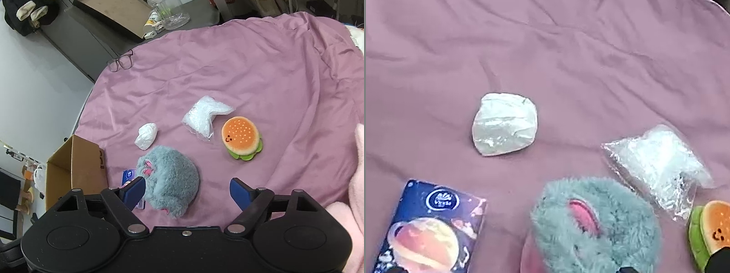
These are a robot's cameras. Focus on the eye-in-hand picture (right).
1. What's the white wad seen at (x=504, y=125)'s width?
about 4.5 cm
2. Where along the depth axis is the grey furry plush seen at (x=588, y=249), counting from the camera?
about 22.7 cm
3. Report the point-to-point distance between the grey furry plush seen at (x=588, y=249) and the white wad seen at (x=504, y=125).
about 11.4 cm
